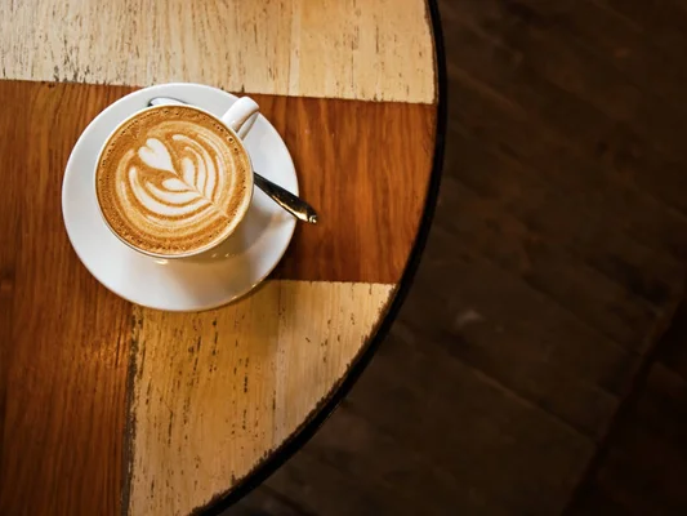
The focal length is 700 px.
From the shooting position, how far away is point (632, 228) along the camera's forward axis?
1.02 metres

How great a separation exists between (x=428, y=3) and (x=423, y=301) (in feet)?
1.47

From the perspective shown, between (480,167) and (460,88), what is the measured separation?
0.12 m

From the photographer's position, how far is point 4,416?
54 cm

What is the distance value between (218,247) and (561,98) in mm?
663

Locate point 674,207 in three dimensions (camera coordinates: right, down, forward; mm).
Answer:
(498, -77, 1060)

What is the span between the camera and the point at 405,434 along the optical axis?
0.86 meters

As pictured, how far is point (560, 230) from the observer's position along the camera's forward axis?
1.01 meters

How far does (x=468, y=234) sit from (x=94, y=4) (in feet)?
1.94

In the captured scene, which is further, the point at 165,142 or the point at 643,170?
the point at 643,170

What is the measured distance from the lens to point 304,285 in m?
0.59

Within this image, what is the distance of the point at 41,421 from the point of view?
1.79ft

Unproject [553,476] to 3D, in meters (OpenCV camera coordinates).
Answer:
(0.29, 0.30, 0.97)

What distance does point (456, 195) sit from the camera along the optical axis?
39.3 inches

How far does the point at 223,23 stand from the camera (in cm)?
60

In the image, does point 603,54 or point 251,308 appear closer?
point 251,308

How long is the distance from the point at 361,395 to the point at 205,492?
0.92 feet

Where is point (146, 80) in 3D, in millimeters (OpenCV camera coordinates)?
(-167, -150, 592)

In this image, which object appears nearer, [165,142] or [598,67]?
[165,142]

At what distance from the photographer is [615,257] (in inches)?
39.8

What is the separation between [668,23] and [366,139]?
73cm
